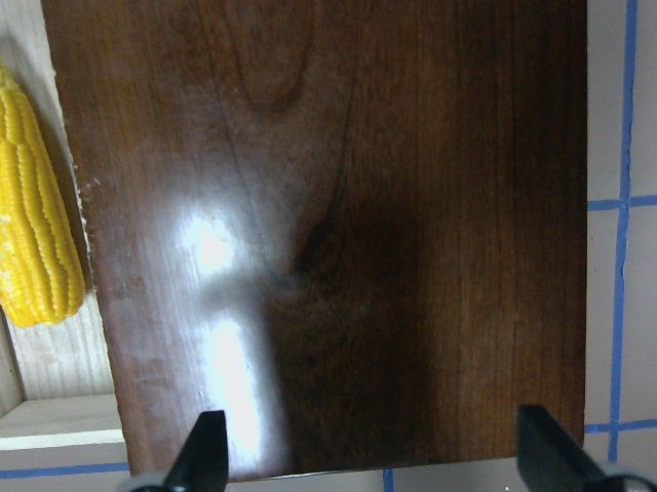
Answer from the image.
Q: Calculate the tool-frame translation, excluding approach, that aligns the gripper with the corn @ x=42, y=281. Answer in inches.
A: Left 7.7 in, up 0.8 in.
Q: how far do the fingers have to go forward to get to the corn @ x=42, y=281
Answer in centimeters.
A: 14.2 cm.
